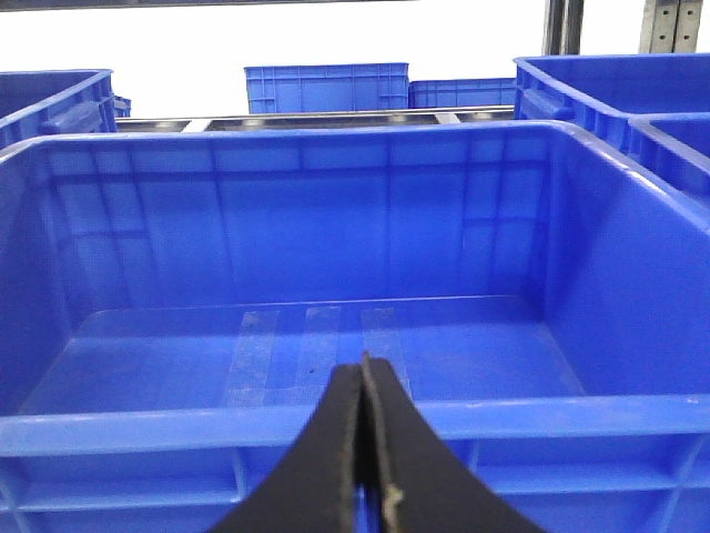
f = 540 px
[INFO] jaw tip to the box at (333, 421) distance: 3.0 cm
